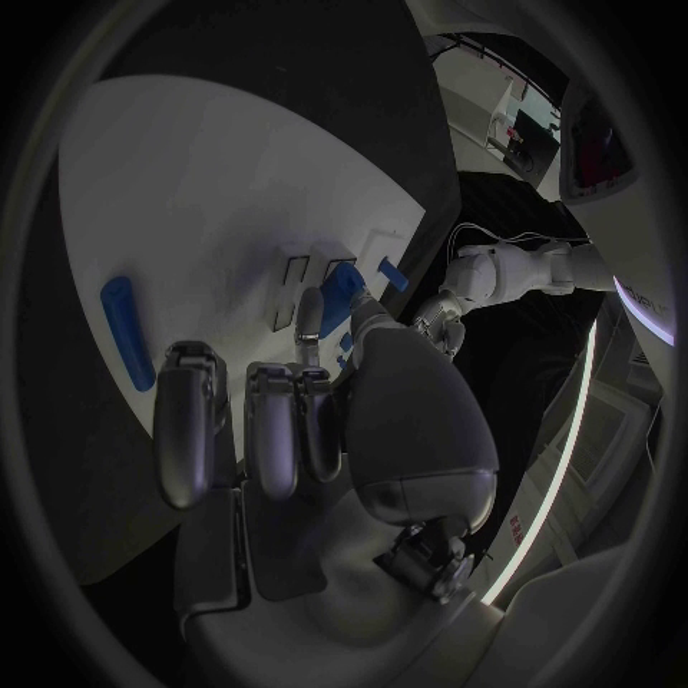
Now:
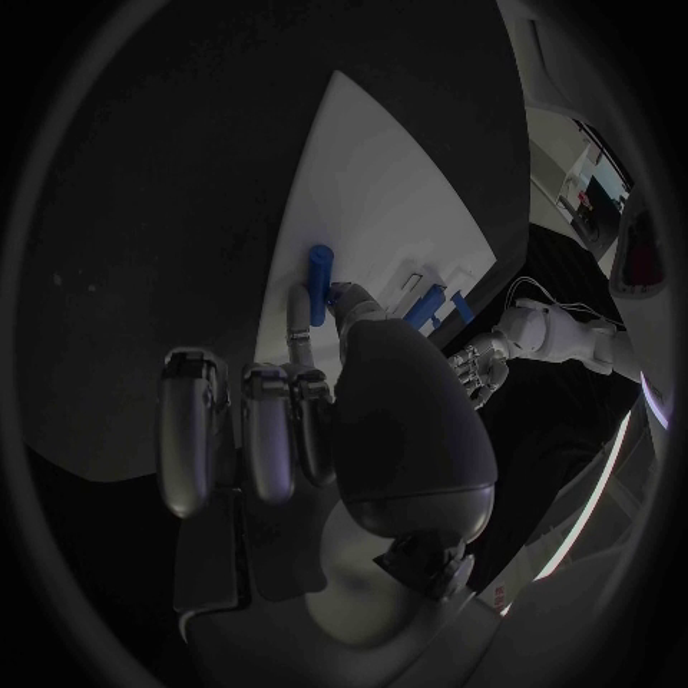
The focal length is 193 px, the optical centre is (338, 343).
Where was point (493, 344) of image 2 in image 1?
[443, 306]
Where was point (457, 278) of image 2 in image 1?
[376, 243]
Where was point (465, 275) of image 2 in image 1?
[387, 238]
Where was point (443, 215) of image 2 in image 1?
[317, 168]
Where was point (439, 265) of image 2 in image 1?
[343, 236]
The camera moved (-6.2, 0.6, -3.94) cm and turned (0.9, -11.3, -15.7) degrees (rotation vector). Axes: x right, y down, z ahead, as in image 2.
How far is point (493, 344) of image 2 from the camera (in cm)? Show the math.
Same point in image 1: (443, 306)
Lens distortion: too large to triangulate
Depth by eye: about 34.6 cm
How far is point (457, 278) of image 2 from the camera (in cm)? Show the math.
Same point in image 1: (376, 243)
Lens distortion: too large to triangulate
Depth by eye: about 25.1 cm
